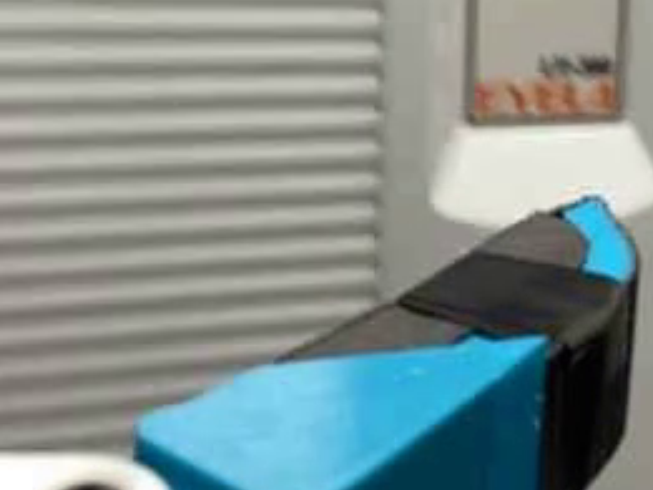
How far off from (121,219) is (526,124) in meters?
0.10

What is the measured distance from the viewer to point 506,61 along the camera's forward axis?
0.26 meters

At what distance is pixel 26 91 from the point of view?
0.777 feet

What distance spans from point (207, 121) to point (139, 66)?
0.061 feet

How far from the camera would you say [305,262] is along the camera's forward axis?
25.8 cm

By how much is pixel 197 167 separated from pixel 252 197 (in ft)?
0.05

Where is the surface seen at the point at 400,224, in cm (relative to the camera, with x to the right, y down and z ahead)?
(1.7, -0.4, 26.1)

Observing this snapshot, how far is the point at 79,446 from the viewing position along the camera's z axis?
0.26 meters

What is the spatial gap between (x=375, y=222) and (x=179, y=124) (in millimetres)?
50

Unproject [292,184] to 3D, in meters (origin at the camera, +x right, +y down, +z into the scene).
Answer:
(-0.008, -0.013, 0.253)

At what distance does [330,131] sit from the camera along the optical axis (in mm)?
252

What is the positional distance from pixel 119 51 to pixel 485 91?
84mm

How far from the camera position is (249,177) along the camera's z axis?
0.25 m

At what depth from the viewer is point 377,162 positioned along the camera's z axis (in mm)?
257

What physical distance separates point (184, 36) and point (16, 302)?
6.6 cm

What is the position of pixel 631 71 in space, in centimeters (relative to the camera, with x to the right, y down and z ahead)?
(7.4, -4.1, 26.7)

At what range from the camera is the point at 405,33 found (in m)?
0.25

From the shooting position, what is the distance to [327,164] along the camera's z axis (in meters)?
0.25
